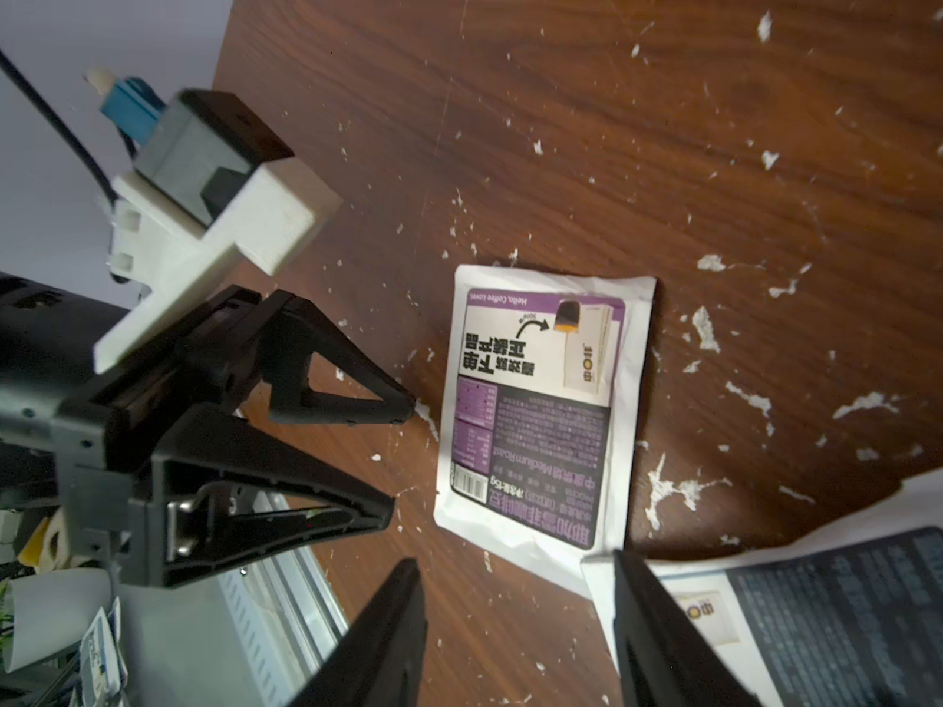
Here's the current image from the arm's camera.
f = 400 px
Depth from the camera, the grey-blue pouch at (838, 613) as reference: is the purple pouch at (539, 417) farther or closer? -> farther
Which sideways direction is toward the grey-blue pouch at (838, 613) for the gripper, left or right? -> right
Horizontal direction for moving the purple pouch at (539, 417) to the grey-blue pouch at (838, 613)? (left/right) -> right
Gripper should back off from the grey-blue pouch at (838, 613). Down or up in the image? -> up
in the photo, does the purple pouch at (539, 417) have to go down or up to get to the grey-blue pouch at (838, 613)? -> down
